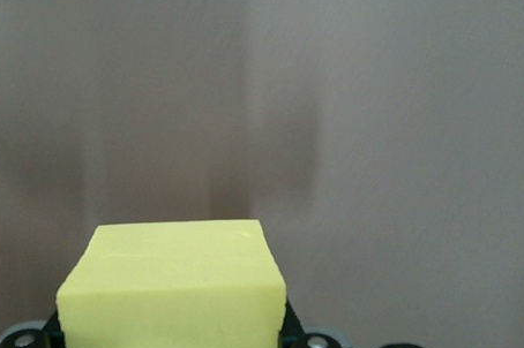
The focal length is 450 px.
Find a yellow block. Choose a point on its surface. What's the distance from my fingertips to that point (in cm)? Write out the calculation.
Where the fingertips would meet: at (179, 315), depth ≈ 16.4 cm
Yellow block: at (172, 305), depth ≈ 12.3 cm
Ahead = object depth - fingertip depth = 12.3 - 16.4 = -4.1 cm
Right of the fingertips ≈ 0.1 cm
Down from the fingertips ≈ -1.8 cm
Straight-line distance = √(ahead² + right² + down²) = √((-4.1)² + 0.1² + (-1.8)²) = 4.5 cm
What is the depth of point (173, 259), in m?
0.14
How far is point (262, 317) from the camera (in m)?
0.12
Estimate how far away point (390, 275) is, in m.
0.20
